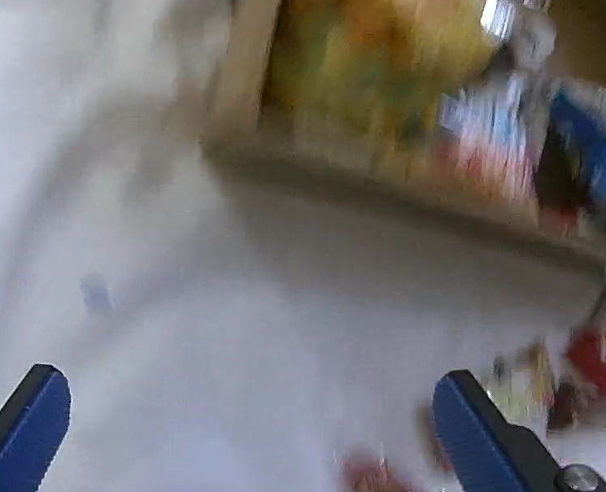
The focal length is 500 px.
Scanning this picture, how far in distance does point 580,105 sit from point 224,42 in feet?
0.604

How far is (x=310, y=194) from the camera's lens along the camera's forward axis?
0.215m

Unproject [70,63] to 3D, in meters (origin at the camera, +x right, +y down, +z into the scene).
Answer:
(-0.098, -0.078, 0.187)

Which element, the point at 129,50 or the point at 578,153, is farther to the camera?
the point at 578,153

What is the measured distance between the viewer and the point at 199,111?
0.203 m

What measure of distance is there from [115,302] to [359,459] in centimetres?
11.7

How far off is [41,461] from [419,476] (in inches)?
6.61

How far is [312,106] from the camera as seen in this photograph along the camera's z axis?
146 mm

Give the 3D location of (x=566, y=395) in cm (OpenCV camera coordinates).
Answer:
(14.9, 8.3, 24.4)

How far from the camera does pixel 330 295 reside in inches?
8.21

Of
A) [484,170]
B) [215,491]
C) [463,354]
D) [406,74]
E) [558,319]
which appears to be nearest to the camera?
[406,74]

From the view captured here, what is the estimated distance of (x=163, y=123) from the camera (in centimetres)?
19.6

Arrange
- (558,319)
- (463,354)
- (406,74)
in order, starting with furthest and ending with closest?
(558,319), (463,354), (406,74)

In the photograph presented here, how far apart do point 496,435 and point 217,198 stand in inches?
5.73

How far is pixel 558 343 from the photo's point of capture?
25.0 cm

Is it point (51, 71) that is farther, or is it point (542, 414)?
point (542, 414)

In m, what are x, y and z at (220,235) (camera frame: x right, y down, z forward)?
(-0.033, -0.004, 0.196)

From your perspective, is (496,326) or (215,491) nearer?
(215,491)

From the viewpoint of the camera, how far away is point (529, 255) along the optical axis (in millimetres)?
254

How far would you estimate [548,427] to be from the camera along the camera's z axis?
235 millimetres

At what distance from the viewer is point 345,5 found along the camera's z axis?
0.432ft

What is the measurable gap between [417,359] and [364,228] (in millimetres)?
63

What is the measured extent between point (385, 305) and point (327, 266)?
0.104ft
